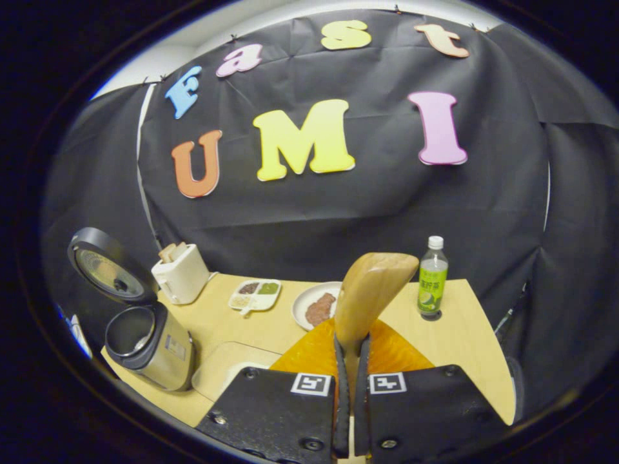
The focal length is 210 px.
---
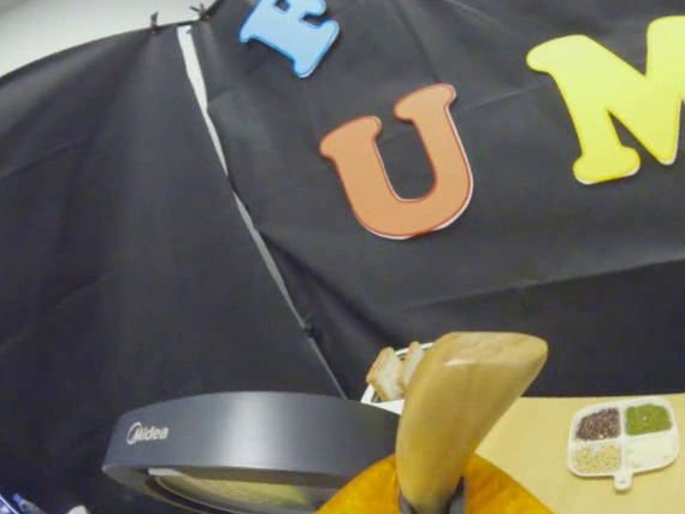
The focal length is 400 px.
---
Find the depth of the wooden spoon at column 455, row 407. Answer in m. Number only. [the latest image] 0.086
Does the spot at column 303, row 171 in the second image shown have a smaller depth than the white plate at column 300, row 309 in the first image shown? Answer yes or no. No.
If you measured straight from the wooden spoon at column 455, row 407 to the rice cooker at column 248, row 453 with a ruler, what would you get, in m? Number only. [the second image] 0.077
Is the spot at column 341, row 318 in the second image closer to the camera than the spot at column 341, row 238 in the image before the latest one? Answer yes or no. No.
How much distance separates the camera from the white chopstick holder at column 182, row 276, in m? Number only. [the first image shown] 0.604
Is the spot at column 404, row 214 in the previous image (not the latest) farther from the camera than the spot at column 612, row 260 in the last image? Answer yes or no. Yes.
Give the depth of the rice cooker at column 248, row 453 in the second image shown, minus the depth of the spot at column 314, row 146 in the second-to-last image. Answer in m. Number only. -0.537
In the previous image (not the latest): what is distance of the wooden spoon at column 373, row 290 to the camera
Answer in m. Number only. 0.087
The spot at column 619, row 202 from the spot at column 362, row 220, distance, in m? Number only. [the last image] 0.502
